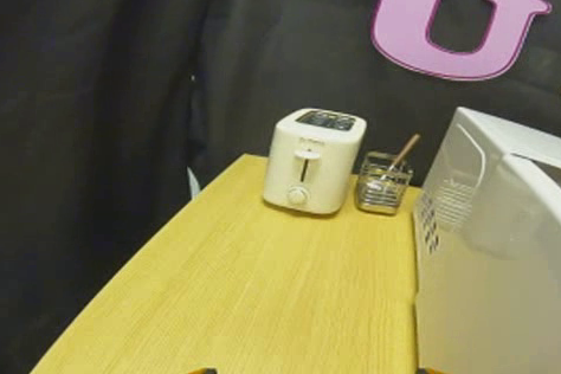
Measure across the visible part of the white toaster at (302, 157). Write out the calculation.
Actual size ≈ 12.2 cm
Opposite edges: (270, 150), (351, 169)
Size in pixels = √((351 − 270)² + (169 − 150)²) = 83 px
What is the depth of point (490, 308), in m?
0.261
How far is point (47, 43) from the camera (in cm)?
31.1
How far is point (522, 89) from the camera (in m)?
0.589
